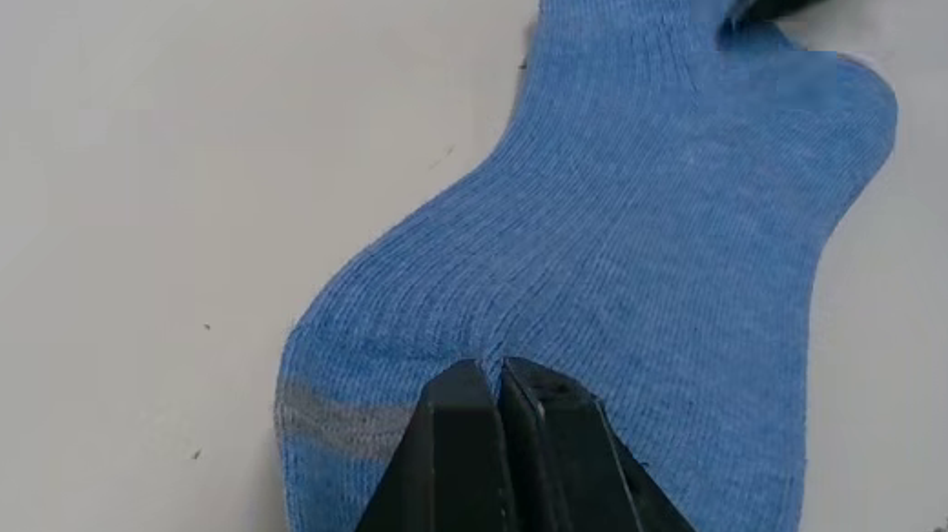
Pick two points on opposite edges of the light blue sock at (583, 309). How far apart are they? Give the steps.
True size ~ 8.1 cm
Endpoints: (361, 254), (804, 364)
Apparent size = sqrt((804 - 361)**2 + (364 - 254)**2) = 456 px
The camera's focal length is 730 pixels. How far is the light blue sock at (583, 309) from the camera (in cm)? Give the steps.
Distance from the camera = focal length * true size / apparent size = 730 * 8.1 / 456 = 13.0 cm
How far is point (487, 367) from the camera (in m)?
0.11
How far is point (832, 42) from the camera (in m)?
0.22
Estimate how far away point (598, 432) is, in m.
0.07
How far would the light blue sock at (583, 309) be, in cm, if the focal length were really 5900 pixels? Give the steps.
Distance from the camera = focal length * true size / apparent size = 5900 * 8.1 / 456 = 104.8 cm
